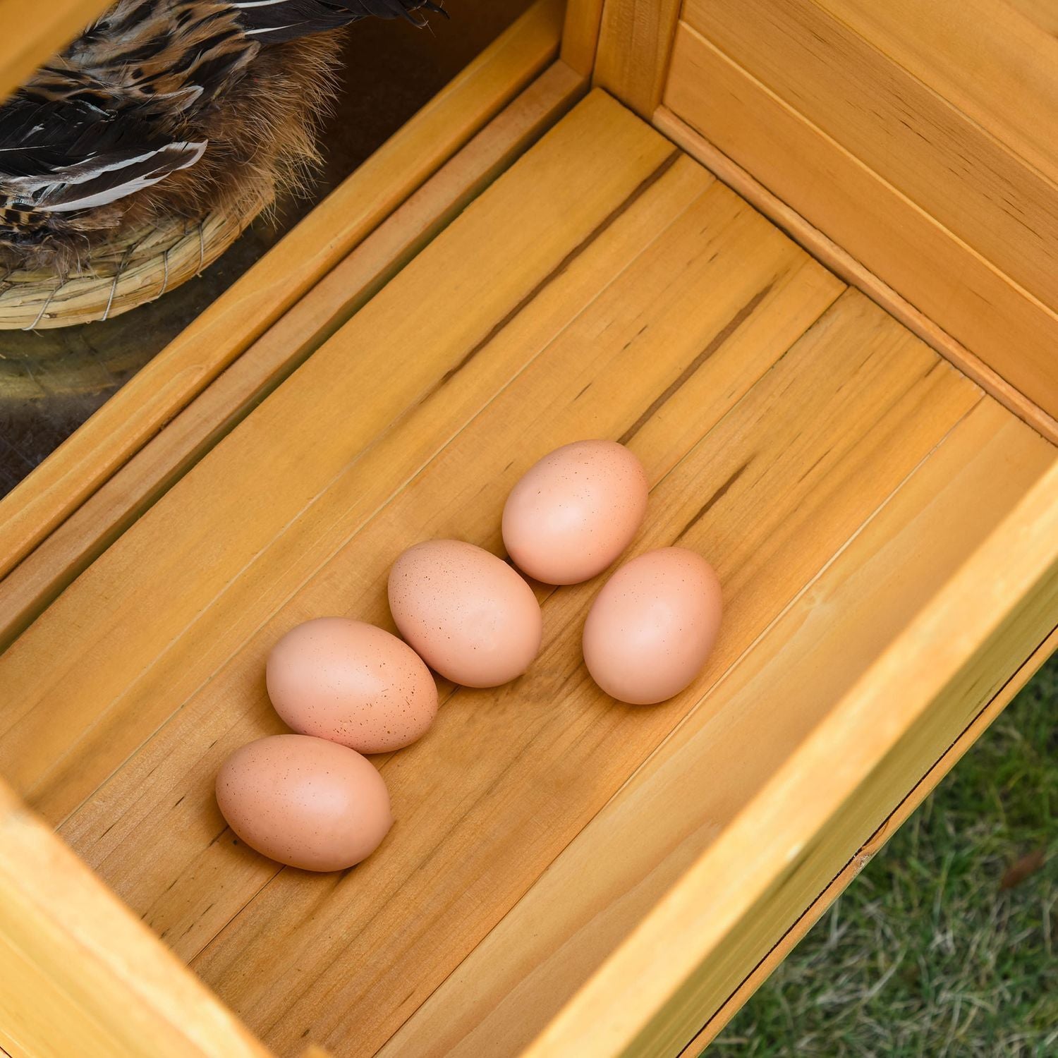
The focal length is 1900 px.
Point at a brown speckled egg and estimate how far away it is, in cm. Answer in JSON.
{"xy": [304, 802], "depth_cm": 58.5}
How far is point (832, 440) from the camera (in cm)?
66.4
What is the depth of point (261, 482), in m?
0.651
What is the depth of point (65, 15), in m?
0.437
